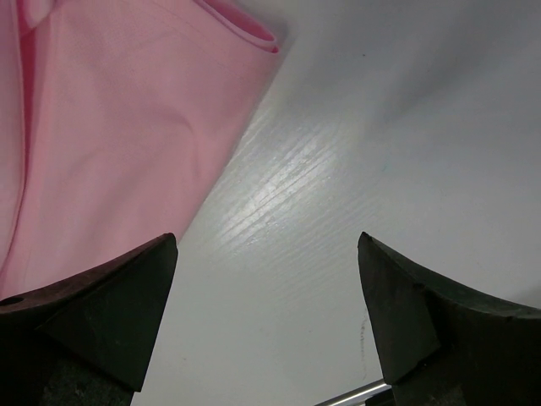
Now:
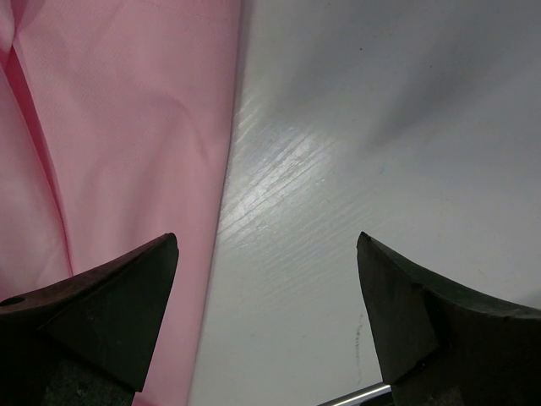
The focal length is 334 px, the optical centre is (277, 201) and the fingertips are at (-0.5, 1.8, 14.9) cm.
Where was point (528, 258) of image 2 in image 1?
[527, 251]
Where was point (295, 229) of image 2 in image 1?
[303, 225]
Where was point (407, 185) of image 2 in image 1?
[408, 180]
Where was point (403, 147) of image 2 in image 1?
[404, 142]
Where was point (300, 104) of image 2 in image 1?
[308, 105]
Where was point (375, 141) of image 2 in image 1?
[378, 136]
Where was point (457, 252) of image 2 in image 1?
[458, 245]
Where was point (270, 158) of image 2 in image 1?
[279, 157]
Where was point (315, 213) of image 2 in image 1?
[322, 209]
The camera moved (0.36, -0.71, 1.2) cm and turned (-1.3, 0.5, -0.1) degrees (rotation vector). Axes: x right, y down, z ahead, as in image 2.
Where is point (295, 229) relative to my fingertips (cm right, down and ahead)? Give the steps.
Match in image 1: (303, 225)
Lens distortion: small
Without the rotation = (303, 225) rotated by (1.3, -0.5, 0.1) degrees = (300, 217)
Disparity in y = 217 - 229 = -12 px
Pixels from centre = 217 - 201 = 16 px
Depth = (focal length · move down - pixels from centre · move ahead) / disparity = (334 · (-0.71) - 16 · 1.2) / (-12) = (-237.14 - 19.2) / (-12) = -256.34 / (-12) = 21.4 cm
Right of the camera = (x - centre x) · depth / focal length = (295 - 277) · 21.4 / 334 = 1.2 cm
Down from the camera = (y - centre y) · depth / focal length = (229 - 201) · 21.4 / 334 = 1.8 cm
From the fingertips = (right, down, depth) - fingertips = (1.2, 1.8, 21.4) - (-0.5, 1.8, 14.9) = (1.7, 0.0, 6.5) cm
Between the fingers? no
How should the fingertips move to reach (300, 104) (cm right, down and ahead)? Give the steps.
Match in image 1: (308, 105)
Lens distortion: small
Without the rotation = (308, 105) rotated by (1.3, -0.5, 0.1) degrees = (305, 97)
Disparity in y = 97 - 104 = -7 px, too small to triangulate
Depth by eye ≈ 16.7 cm
Right of the camera = (x - centre x) · depth / focal length = (300 - 277) · 16.7 / 334 = 1.1 cm
Down from the camera = (y - centre y) · depth / focal length = (104 - 201) · 16.7 / 334 = -4.8 cm
From the fingertips = (right, down, depth) - fingertips = (1.1, -4.8, 16.7) - (-0.5, 1.8, 14.9) = (1.6, -6.6, 1.8) cm
Between the fingers? no
